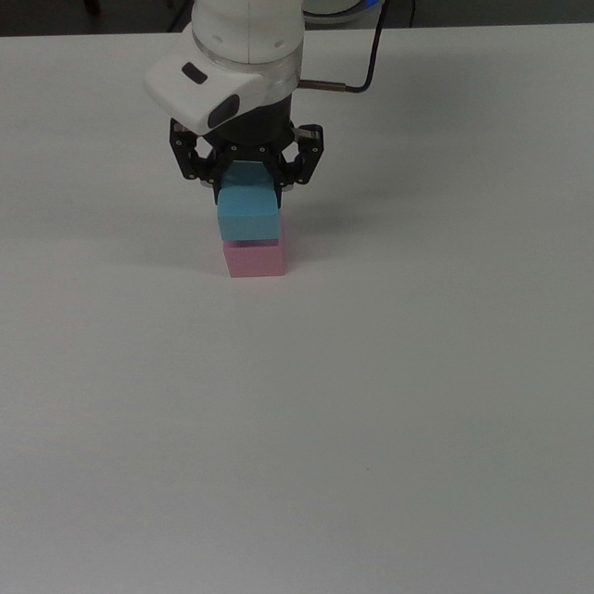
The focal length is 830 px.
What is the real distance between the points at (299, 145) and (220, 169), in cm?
7.8
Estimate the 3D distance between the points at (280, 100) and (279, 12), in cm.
10.3
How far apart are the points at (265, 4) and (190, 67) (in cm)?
8.9
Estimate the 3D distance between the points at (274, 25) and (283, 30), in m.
0.011
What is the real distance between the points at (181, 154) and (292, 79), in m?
0.151
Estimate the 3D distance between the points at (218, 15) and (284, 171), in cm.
21.6
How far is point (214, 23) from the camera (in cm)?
61.4
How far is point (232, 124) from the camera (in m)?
0.703
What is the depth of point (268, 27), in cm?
61.1
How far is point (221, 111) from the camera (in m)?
0.645
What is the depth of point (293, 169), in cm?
81.0
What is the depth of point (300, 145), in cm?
77.9
